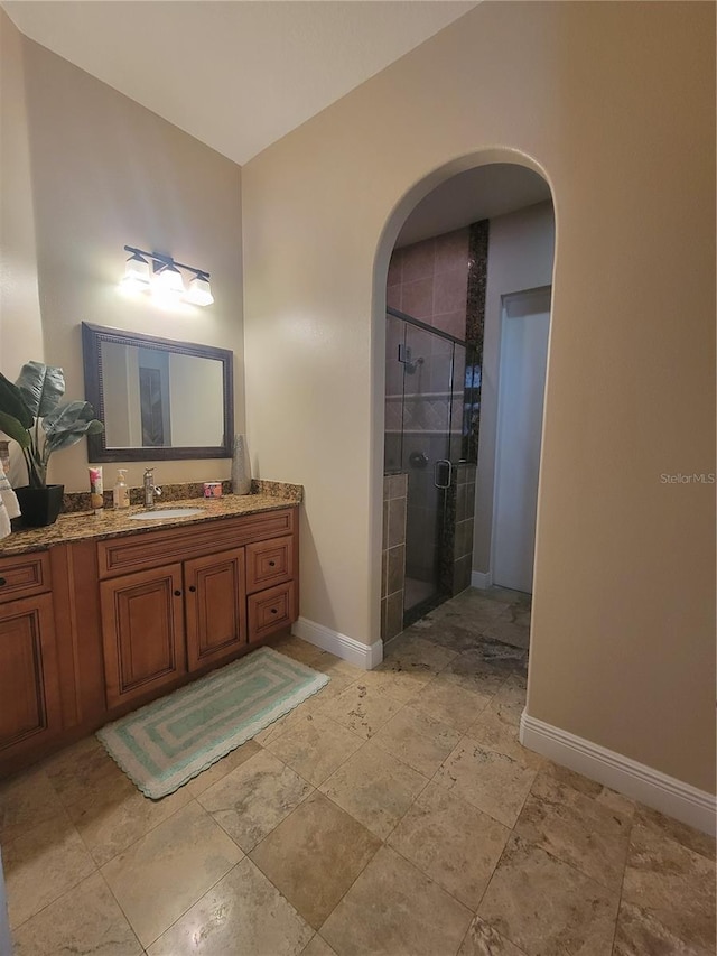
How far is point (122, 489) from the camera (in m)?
2.000
